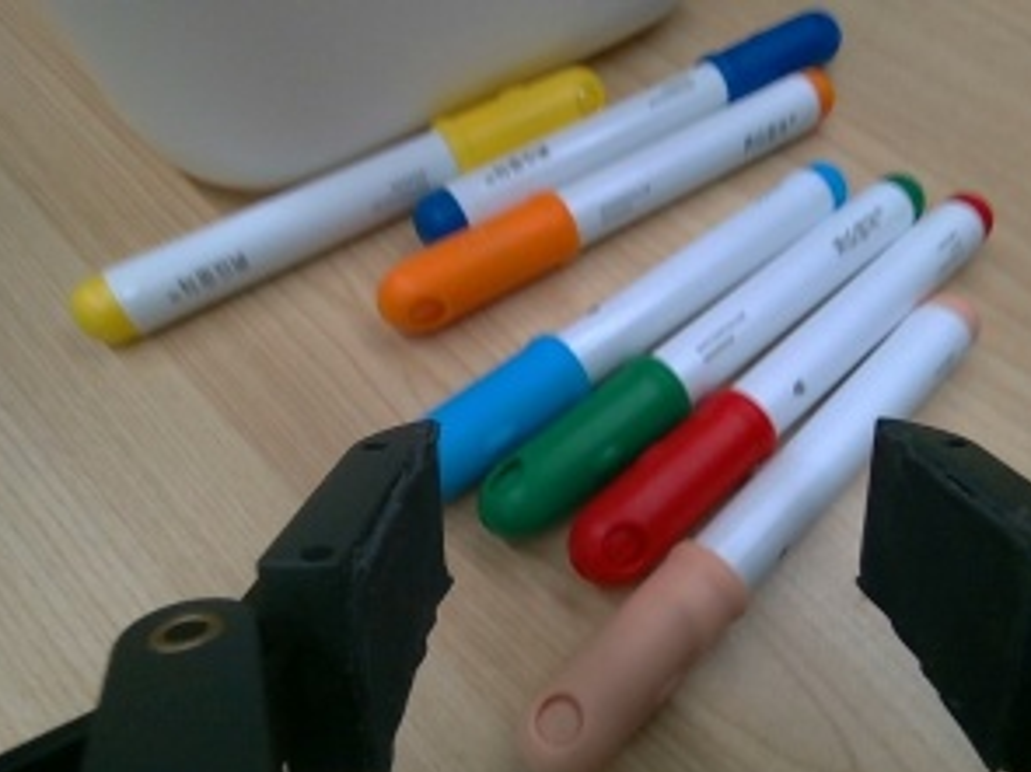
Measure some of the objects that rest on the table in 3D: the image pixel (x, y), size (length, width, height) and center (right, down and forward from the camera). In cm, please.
- yellow marker: [152, 291], [13.1, 1.5, 1.6], [-3.5, -4.3, 18.7] cm
- orange marker: [445, 281], [13.0, 1.4, 1.6], [2.8, -4.5, 18.6] cm

